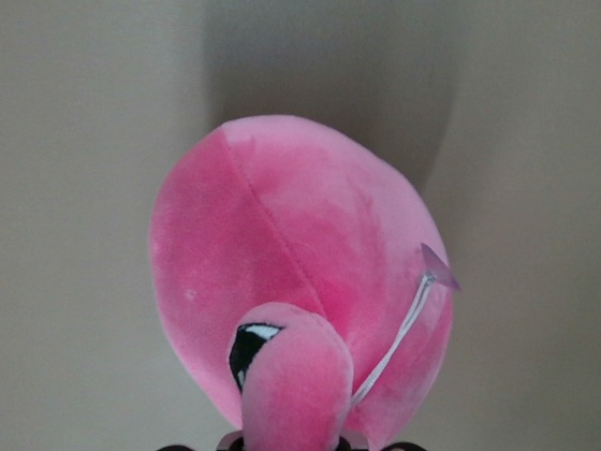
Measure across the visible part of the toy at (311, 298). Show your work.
Physical size ≈ 15.7 cm
Opposite edges: (216, 128), (389, 438)
Apparent size = √((389 − 216)² + (438 − 128)²) = 355 px
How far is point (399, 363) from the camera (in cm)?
18.0
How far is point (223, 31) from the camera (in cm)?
24.9
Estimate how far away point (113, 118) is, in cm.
26.8
